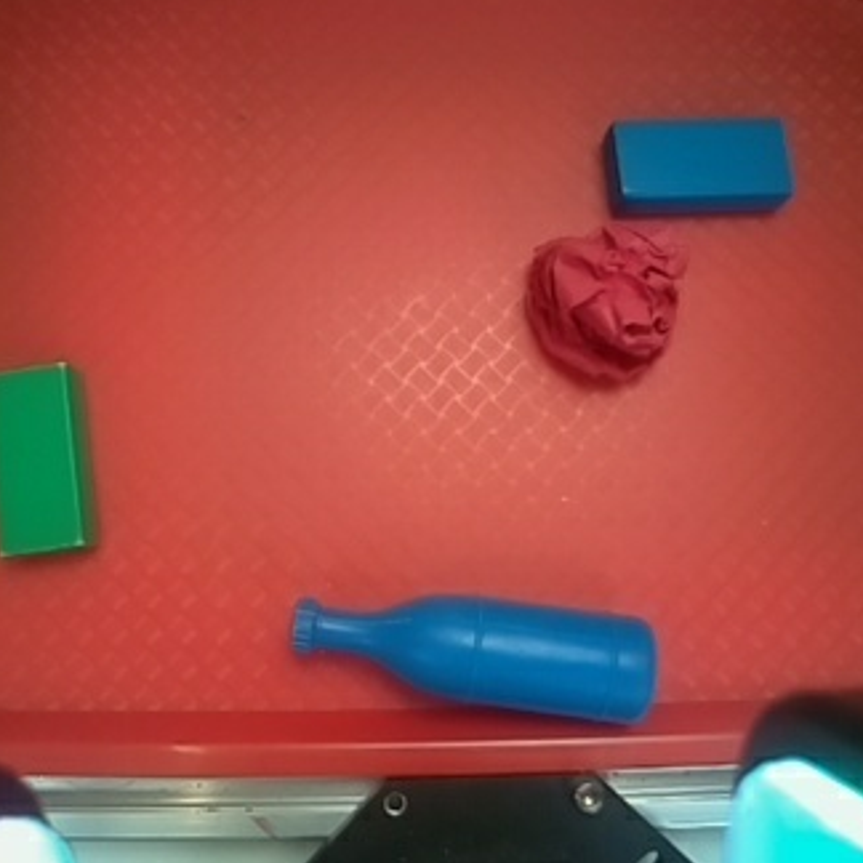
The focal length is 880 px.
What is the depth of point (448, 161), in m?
0.326
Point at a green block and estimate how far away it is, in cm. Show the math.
Location: (38, 462)
Opposite edges: (30, 368), (48, 551)
Apparent size = sqrt((48 - 30)^2 + (551 - 368)^2) = 184 px
Real size: about 6.5 cm
Depth = focal length * real size / apparent size = 880 * 6.5 / 184 = 31.1 cm
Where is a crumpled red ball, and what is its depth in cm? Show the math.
Location: (605, 304)
Opposite edges: (592, 385), (609, 228)
Apparent size = sqrt((609 - 592)^2 + (385 - 228)^2) = 158 px
Real size: about 5.7 cm
Depth = focal length * real size / apparent size = 880 * 5.7 / 158 = 31.7 cm
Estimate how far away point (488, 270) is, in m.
0.321
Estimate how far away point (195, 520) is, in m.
0.310
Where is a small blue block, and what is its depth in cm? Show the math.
Location: (699, 169)
Opposite edges: (611, 165), (789, 165)
Apparent size = 789 - 611 = 178 px
Real size: about 6.7 cm
Depth = focal length * real size / apparent size = 880 * 6.7 / 178 = 33.1 cm
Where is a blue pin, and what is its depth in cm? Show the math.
Location: (483, 656)
Opposite edges: (294, 628), (656, 675)
Apparent size = sqrt((656 - 294)^2 + (675 - 628)^2) = 365 px
Real size: about 11.7 cm
Depth = focal length * real size / apparent size = 880 * 11.7 / 365 = 28.2 cm
